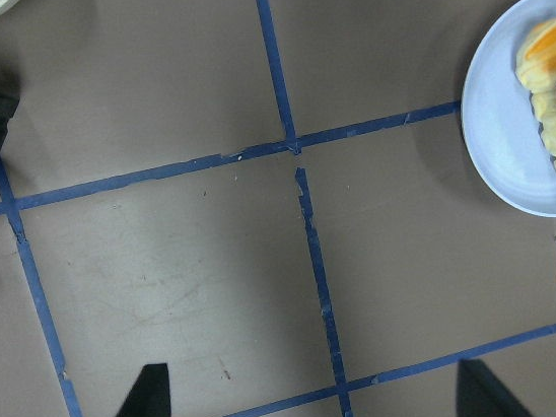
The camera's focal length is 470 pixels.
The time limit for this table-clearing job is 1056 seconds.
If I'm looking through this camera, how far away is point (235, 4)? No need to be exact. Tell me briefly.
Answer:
38cm from the camera.
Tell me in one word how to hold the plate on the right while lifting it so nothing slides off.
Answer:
Level
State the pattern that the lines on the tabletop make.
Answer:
A grid of rectangles
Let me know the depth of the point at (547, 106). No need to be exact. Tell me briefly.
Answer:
Around 41cm.
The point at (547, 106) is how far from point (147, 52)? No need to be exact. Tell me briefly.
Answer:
Just about 34cm.
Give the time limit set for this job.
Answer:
1056 seconds
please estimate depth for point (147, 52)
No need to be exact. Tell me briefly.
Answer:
38cm or so.
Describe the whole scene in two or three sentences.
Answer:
A grey-brown tabletop is marked with lines of blue tape. A pale plate holding yellowish food with an orange patch is partly visible at the upper right, and a white rim shows in the top left corner. Dark gripper tips appear along the bottom edge, and another dark object is cut off at the left.
